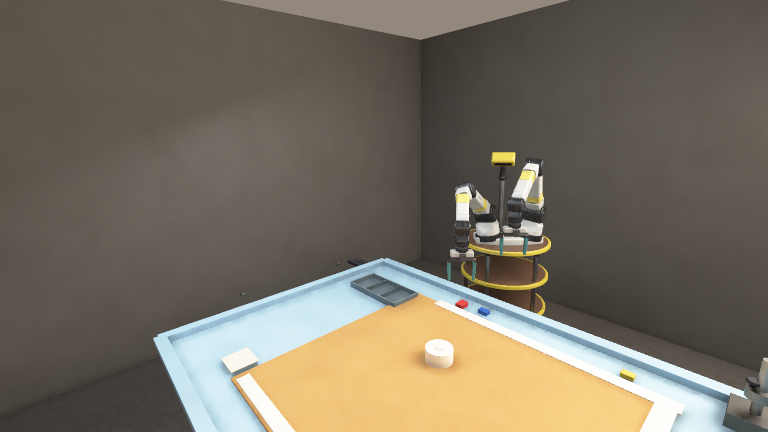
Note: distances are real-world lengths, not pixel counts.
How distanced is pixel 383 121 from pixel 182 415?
303.6 centimetres

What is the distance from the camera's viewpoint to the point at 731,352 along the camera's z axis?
247.2 cm

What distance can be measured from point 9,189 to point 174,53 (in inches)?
50.31

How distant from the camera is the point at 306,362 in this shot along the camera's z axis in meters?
1.42

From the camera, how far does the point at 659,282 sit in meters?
2.71

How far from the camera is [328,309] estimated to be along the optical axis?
185.2cm

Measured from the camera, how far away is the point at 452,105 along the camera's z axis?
3.83m

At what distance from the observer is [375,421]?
112.5cm

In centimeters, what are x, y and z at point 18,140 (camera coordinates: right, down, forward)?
(-210.4, -43.5, 204.8)

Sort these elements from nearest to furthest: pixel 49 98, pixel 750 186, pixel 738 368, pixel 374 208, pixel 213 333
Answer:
pixel 213 333
pixel 49 98
pixel 750 186
pixel 738 368
pixel 374 208

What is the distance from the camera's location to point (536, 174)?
1.95 metres

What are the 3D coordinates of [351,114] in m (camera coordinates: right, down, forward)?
(-0.323, -1.010, 3.537)

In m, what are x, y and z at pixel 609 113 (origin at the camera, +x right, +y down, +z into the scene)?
(1.749, -0.795, 2.758)

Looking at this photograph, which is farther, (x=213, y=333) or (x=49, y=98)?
(x=49, y=98)

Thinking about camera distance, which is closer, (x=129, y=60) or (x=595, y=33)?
(x=129, y=60)

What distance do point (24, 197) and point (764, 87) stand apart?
4460mm

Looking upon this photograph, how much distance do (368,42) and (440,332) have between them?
2.99m

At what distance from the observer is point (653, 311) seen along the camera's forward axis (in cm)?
277.8

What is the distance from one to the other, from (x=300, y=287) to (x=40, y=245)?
1651mm

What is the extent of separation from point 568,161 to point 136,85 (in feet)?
10.90

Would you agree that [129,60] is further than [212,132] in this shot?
No

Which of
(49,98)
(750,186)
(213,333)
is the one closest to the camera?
(213,333)

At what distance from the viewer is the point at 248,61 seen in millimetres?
2810
